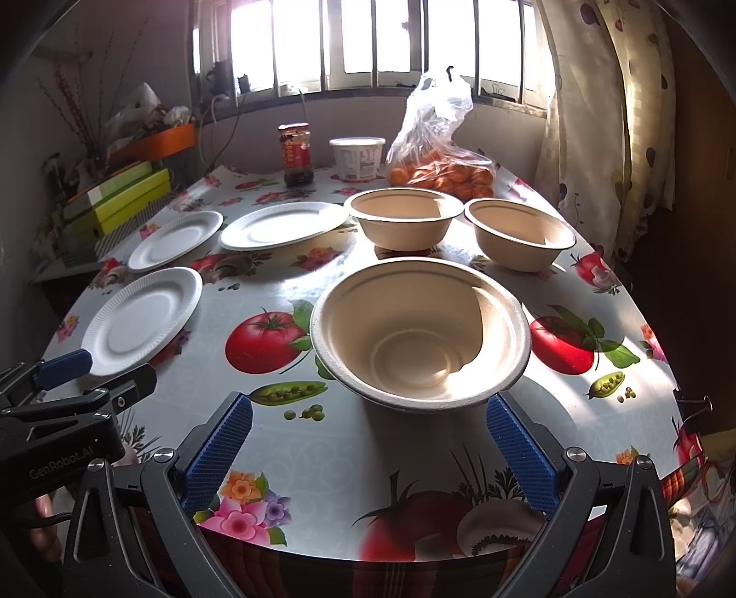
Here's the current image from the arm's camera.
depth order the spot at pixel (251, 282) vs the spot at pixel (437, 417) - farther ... The spot at pixel (251, 282).
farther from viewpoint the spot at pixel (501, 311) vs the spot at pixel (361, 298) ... The spot at pixel (361, 298).
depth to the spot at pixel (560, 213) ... 48.6 centimetres.
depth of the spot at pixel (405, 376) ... 18.7 centimetres.
